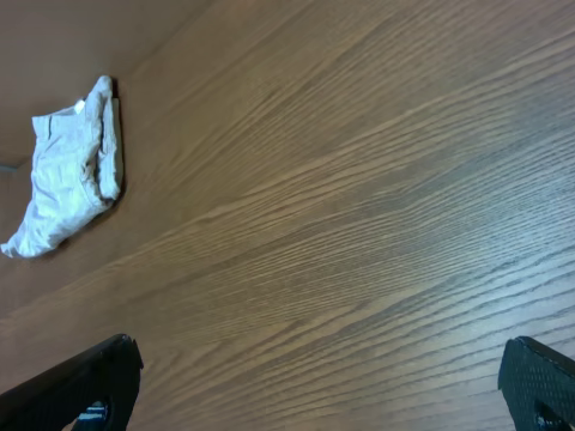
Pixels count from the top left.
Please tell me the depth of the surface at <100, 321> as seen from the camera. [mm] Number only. 612
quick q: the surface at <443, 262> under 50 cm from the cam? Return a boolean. True
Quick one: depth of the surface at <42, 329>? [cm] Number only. 72.4
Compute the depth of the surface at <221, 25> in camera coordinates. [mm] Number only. 603
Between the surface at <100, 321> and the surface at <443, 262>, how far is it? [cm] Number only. 52.4
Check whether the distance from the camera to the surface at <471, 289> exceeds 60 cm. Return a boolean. False
